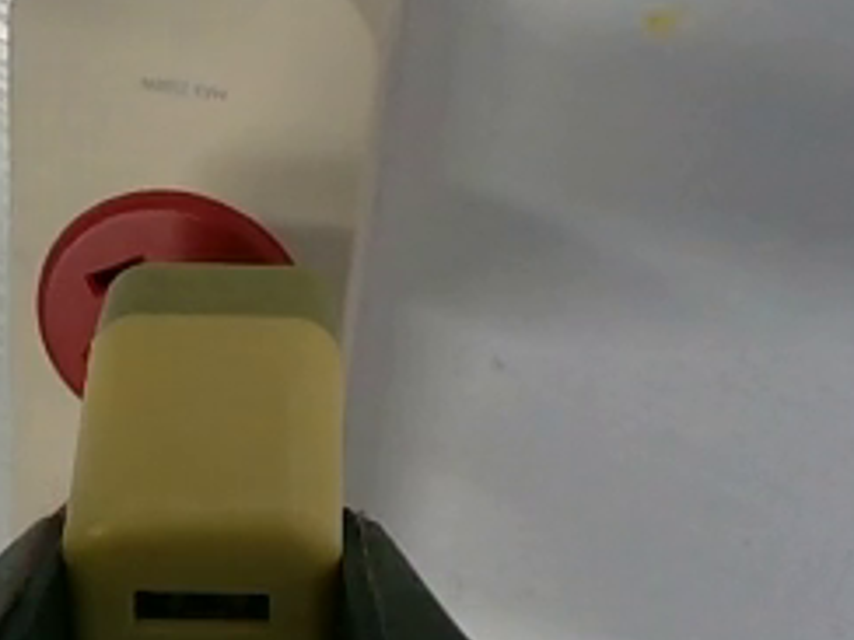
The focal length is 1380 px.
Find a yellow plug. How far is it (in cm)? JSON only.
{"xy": [208, 470], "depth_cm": 13.4}
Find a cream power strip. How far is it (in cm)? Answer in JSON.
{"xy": [201, 40], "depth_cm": 16.3}
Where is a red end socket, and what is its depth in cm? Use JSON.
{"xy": [162, 225], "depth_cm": 17.2}
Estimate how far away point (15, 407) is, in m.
0.197
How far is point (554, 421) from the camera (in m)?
0.214
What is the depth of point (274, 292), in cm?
15.7
